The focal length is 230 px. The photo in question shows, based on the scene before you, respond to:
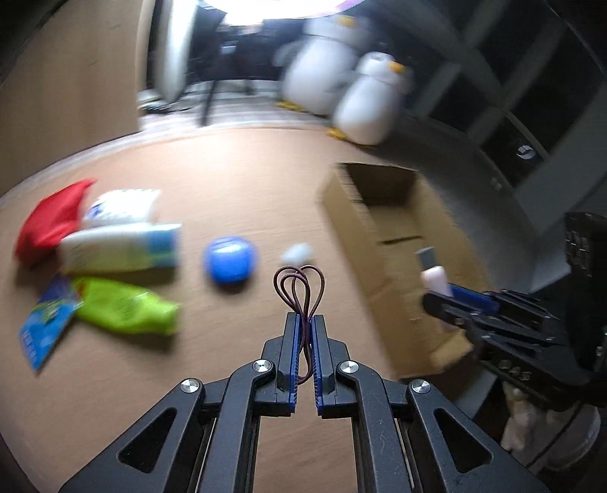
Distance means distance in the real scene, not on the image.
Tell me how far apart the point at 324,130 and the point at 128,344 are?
0.516 metres

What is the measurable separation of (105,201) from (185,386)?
0.260 metres

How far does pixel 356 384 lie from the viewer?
6.6cm

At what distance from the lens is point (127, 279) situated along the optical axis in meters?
0.200

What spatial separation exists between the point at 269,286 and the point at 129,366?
0.573 feet

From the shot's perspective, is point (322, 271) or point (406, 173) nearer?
point (322, 271)

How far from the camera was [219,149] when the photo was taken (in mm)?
331

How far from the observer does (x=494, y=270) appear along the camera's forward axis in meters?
0.434

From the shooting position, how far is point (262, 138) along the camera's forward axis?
37.5cm

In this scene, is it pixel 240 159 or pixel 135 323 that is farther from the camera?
pixel 240 159

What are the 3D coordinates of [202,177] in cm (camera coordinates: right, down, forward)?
(-14.0, -10.7, 29.3)

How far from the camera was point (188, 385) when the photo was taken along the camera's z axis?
0.198 ft

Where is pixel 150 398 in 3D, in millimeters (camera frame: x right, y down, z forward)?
(-144, 135, 154)

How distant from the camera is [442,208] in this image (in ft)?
1.107

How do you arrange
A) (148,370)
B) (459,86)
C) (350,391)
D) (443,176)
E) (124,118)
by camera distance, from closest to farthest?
1. (350,391)
2. (148,370)
3. (124,118)
4. (443,176)
5. (459,86)

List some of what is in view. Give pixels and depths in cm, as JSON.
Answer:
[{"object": "tan table", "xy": [242, 182], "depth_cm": 31.0}]

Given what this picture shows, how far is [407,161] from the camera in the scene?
513 millimetres

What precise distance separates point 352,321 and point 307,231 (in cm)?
12.6
